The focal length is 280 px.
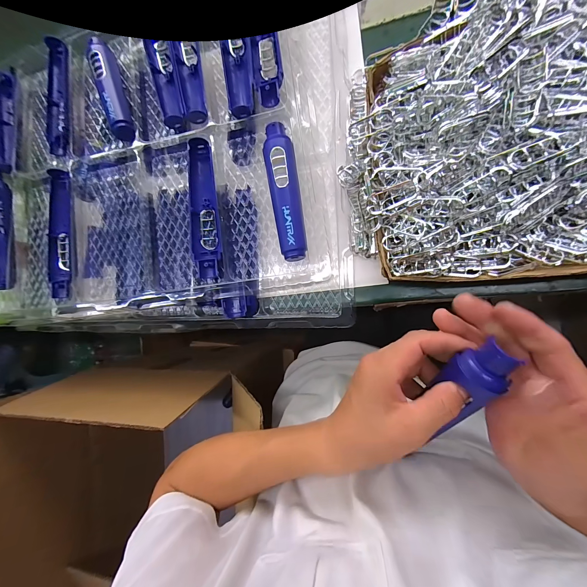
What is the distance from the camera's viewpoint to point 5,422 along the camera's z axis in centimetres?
47.6

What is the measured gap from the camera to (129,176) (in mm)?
385

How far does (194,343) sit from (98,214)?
60.5 centimetres

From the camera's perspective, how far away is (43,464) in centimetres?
54.1

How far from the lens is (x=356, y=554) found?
0.748ft

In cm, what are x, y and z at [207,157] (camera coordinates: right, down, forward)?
(-11.1, -17.4, 35.6)

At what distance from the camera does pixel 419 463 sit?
0.913ft

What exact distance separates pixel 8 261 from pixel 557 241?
67.1cm

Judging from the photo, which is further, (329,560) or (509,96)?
(509,96)

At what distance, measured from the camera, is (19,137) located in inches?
16.75

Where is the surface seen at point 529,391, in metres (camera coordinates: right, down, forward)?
(0.152, 0.064, 0.180)

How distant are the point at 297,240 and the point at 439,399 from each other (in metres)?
0.211

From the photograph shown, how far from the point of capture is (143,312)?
415 mm

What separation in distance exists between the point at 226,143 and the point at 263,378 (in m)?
0.606

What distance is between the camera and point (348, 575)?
212 mm

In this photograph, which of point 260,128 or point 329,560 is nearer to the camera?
point 329,560

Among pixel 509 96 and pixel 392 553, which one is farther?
pixel 509 96

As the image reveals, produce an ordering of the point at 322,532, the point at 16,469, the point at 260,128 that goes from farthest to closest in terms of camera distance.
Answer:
the point at 16,469, the point at 260,128, the point at 322,532

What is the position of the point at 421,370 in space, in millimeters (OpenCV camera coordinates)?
(119, 72, 258)

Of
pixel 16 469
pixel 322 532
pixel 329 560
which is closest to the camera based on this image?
pixel 329 560

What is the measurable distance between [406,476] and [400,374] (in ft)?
0.405

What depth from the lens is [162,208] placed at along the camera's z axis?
375mm

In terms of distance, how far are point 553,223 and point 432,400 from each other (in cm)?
21.4
